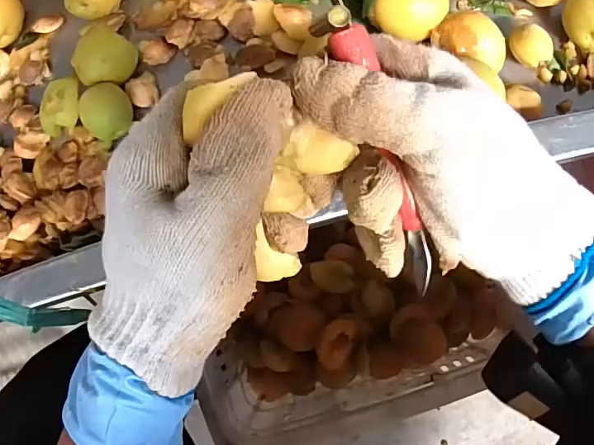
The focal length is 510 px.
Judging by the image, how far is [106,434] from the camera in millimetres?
194

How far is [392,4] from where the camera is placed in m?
0.31

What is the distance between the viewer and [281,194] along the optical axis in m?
0.20

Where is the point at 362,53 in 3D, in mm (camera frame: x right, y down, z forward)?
(28, -71, 204)

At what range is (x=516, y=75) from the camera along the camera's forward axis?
348 millimetres

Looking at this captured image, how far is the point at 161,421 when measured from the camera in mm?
204

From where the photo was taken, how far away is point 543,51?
31.7cm

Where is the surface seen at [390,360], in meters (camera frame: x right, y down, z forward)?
(0.107, 0.154, 0.556)

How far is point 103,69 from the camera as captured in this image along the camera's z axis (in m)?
0.33

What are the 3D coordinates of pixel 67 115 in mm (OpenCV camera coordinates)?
(-162, -80, 333)

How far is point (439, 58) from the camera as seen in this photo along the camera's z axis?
207 mm

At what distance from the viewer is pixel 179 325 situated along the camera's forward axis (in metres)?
0.19
